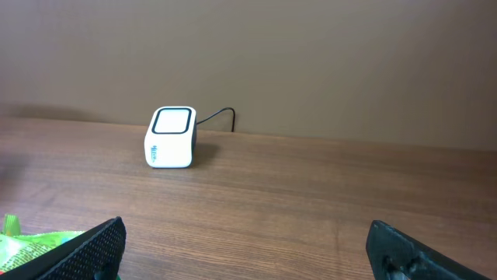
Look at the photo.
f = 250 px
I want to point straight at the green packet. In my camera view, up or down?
down

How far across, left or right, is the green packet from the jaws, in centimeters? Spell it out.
twenty-four centimetres left

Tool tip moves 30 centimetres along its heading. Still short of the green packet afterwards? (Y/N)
N

